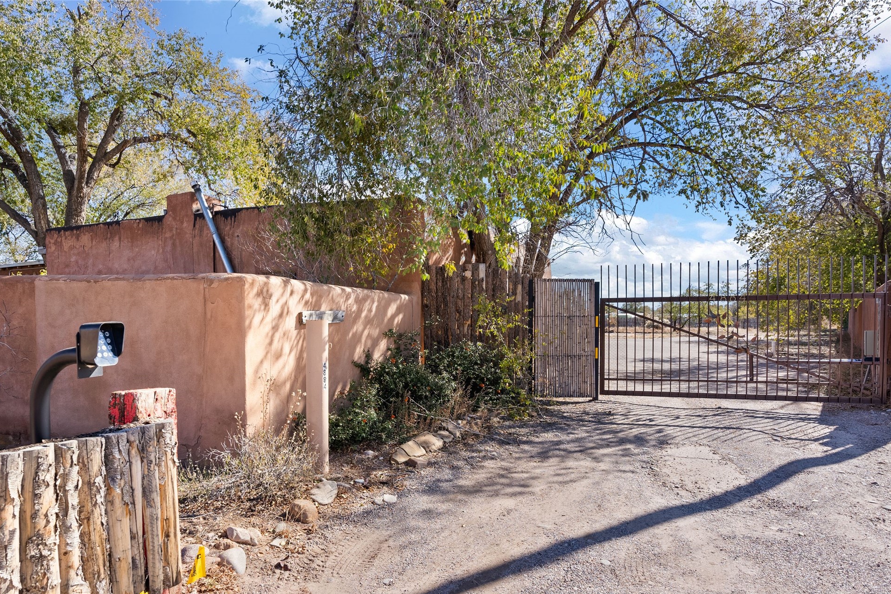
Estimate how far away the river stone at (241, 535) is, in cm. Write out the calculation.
Opposite edges: (226, 531), (261, 538)
True size: about 27.4 cm
Apparent size = sqrt((261 - 226)^2 + (538 - 531)^2) = 36 px
Focal length: about 520 px
Depth = focal length * true size / apparent size = 520 * 27.4 / 36 = 395.8 cm
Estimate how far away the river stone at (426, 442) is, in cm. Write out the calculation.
Opposite edges: (419, 434), (438, 450)
True size: about 30.8 cm
Apparent size = sqrt((438 - 419)^2 + (450 - 434)^2) = 25 px
Depth = focal length * true size / apparent size = 520 * 30.8 / 25 = 640.6 cm
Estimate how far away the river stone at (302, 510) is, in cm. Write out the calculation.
Opposite edges: (287, 511), (318, 511)
True size: about 26.5 cm
Apparent size = 318 - 287 = 31 px
Depth = focal length * true size / apparent size = 520 * 26.5 / 31 = 444.5 cm
